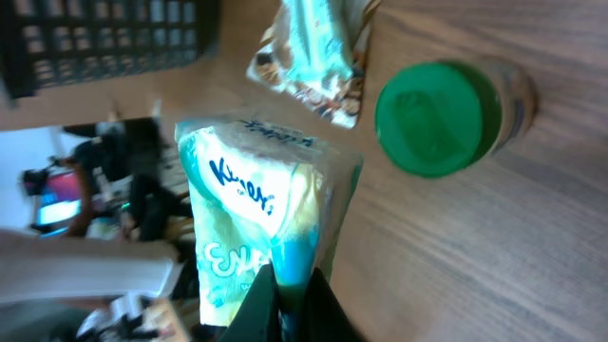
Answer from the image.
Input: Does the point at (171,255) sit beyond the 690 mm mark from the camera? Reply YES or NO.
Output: NO
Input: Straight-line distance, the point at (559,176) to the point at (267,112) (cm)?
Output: Estimated: 33.9 cm.
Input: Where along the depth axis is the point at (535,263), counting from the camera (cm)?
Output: Somewhere near 21.7 cm.
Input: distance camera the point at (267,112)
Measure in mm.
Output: Approximately 444 mm.
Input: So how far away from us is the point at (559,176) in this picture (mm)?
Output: Close to 196 mm.
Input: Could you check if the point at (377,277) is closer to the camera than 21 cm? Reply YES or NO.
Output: NO
